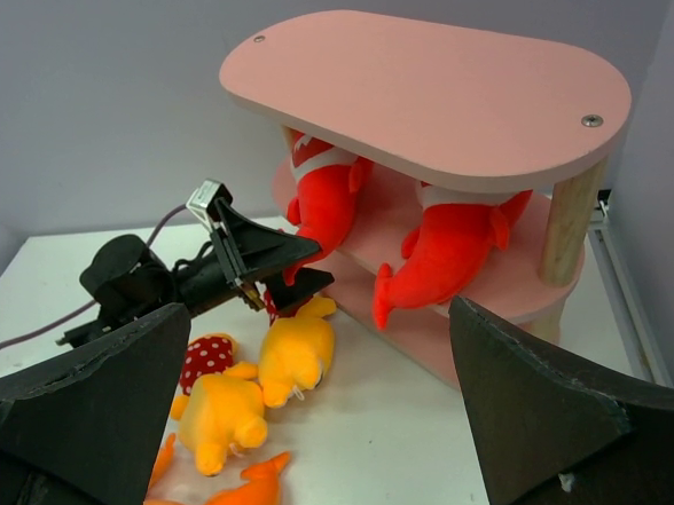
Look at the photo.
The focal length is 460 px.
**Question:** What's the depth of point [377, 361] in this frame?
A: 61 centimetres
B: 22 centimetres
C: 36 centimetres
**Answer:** A

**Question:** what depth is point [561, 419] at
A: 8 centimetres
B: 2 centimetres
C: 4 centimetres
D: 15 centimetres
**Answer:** A

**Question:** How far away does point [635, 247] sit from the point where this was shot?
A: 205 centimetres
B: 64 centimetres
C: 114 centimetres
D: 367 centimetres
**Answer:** B

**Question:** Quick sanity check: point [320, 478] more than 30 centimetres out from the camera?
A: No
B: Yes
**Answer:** B

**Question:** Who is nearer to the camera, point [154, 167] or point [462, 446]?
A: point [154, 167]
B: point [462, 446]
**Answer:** B

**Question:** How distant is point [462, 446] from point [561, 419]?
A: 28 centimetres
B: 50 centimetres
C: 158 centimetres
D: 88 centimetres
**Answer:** B

